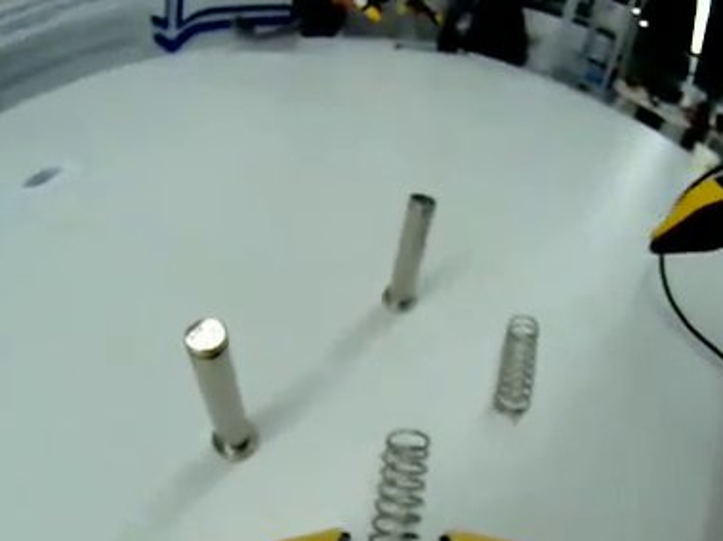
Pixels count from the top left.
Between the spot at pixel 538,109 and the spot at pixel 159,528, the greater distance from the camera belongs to the spot at pixel 538,109.
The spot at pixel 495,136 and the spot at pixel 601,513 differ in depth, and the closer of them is the spot at pixel 601,513.
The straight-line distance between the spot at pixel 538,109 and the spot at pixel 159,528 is 83.2 cm.
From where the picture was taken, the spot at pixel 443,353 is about 17.6 cm away.
